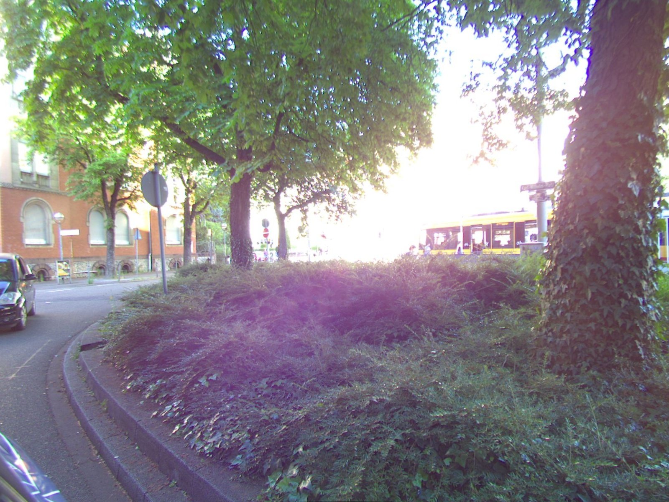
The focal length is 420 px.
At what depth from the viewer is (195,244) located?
3681cm

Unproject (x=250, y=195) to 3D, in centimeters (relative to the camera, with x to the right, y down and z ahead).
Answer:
(-279, -180, 1399)

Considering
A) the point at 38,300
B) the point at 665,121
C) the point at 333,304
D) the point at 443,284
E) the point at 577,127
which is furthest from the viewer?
the point at 38,300

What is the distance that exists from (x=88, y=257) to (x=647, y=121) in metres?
31.4

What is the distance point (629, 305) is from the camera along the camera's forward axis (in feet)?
9.72

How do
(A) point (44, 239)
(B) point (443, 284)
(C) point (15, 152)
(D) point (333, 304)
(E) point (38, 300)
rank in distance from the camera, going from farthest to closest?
(A) point (44, 239) > (C) point (15, 152) > (E) point (38, 300) > (D) point (333, 304) > (B) point (443, 284)

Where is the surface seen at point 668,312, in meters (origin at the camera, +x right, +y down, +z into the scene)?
(2.43, 0.43, 2.94)

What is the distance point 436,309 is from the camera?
197 inches

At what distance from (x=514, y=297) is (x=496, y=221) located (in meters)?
21.3

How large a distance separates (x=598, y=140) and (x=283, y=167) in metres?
10.3

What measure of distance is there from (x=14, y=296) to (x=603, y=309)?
9.97 m

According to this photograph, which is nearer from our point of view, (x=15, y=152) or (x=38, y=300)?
(x=38, y=300)

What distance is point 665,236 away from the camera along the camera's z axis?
288cm

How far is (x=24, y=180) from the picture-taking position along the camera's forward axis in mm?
24174

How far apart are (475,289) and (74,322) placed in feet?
29.2

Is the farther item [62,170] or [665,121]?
[62,170]

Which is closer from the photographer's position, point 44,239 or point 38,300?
point 38,300

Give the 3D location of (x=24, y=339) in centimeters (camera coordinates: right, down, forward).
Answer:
(-567, 157, 784)

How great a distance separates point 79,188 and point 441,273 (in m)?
24.1

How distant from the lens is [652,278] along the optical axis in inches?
115

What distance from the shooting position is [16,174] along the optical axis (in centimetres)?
2358

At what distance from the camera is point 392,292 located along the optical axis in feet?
16.7

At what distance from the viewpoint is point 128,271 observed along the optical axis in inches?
1233
